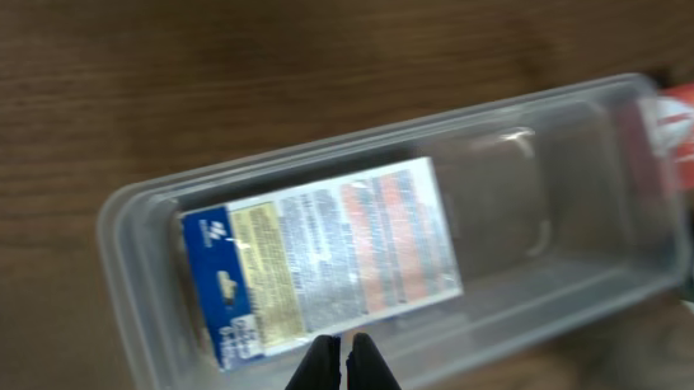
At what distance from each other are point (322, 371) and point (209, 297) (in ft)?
0.634

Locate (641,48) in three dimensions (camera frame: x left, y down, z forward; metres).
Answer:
(-0.264, -0.131, 0.380)

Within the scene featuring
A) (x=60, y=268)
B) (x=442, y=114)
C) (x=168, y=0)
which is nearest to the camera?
(x=60, y=268)

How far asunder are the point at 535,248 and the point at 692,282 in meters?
0.155

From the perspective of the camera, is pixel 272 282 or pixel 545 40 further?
pixel 545 40

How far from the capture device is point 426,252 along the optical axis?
0.933ft

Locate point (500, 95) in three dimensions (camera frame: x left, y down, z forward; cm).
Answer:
(-12.3, -8.0, 34.0)

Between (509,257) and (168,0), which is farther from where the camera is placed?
(509,257)

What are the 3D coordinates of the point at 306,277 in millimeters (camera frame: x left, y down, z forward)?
(26, 53, 264)

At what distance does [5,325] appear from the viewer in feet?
0.795

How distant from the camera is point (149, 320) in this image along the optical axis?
0.624 ft

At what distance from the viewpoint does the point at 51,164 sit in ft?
0.831

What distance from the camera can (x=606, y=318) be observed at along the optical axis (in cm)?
35.9

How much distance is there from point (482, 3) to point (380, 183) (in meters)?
0.181

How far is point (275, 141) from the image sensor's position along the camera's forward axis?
29.1 cm

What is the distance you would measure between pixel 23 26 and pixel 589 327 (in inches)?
18.72

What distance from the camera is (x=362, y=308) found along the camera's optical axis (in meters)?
0.275

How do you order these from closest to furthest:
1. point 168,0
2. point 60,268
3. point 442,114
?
point 60,268 < point 168,0 < point 442,114

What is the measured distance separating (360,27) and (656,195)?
0.754 ft

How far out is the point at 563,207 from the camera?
0.344 meters

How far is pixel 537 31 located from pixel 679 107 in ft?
0.421

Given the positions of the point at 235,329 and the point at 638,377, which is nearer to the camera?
the point at 235,329

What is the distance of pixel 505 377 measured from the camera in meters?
0.331
